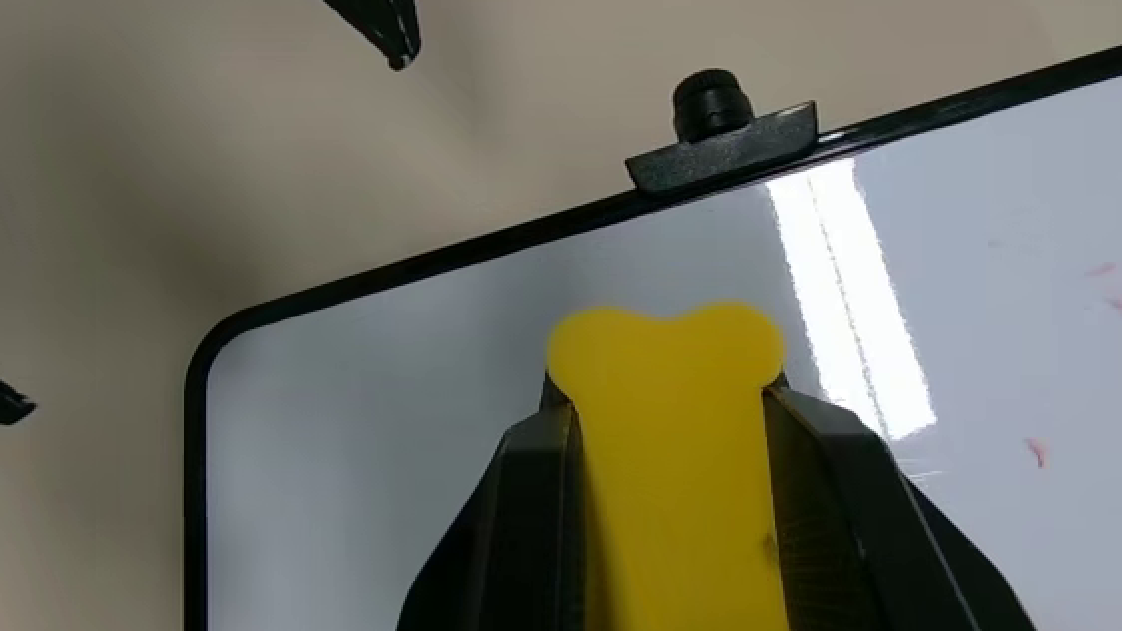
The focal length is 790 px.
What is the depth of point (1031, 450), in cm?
11.6
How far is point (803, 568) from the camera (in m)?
0.08
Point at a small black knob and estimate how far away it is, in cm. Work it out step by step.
Pixel: (711, 106)
Edges: (674, 113), (742, 92)
Apparent size = √((742 - 674)² + (113 - 92)²) = 71 px
Real size ≈ 1.3 cm
Distance = focal length × real size / apparent size = 790 × 1.3 / 71 = 14.5 cm
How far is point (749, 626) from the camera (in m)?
0.09
